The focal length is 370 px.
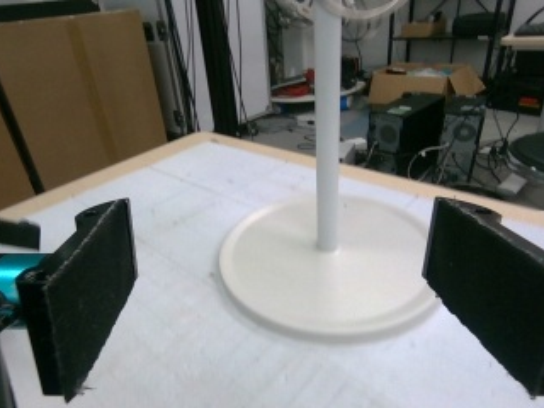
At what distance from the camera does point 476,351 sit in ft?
0.857

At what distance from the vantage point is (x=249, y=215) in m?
0.442

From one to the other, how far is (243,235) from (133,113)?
1.891m

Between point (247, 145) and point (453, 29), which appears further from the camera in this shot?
point (453, 29)

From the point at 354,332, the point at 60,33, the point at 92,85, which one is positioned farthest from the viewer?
the point at 92,85

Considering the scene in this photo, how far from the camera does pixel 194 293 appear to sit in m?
0.330

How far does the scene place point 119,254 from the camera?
0.289 ft

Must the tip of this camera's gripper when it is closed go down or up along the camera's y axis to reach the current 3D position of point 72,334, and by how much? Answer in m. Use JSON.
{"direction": "down", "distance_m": 0.018}

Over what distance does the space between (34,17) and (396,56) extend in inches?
100.42

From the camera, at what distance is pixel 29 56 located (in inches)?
62.68

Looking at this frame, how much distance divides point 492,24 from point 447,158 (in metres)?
1.419

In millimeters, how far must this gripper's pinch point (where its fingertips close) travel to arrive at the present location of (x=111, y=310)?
51

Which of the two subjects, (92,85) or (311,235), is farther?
(92,85)

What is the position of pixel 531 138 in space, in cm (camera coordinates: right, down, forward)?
(71.2, -18.1, 107.6)

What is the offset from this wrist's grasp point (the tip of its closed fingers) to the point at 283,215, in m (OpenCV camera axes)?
(0.012, 0.006, 0.301)

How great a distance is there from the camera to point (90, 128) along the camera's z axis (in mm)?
1880

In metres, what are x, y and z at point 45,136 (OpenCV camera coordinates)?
(-1.122, -0.333, 1.731)

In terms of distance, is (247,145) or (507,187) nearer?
(247,145)

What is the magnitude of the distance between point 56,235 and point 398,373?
404 mm

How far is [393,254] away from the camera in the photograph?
13.29 inches

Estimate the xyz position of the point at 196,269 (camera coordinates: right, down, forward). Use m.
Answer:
(-0.075, 0.065, 0.360)

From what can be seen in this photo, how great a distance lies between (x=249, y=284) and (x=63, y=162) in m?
1.870

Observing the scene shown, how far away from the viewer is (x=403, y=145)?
165.5cm

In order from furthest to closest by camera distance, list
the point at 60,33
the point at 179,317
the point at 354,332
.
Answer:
the point at 60,33, the point at 179,317, the point at 354,332

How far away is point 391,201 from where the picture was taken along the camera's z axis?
432mm

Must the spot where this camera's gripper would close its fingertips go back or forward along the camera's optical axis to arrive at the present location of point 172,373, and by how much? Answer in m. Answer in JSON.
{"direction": "forward", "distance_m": 0.146}

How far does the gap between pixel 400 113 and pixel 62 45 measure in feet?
5.207
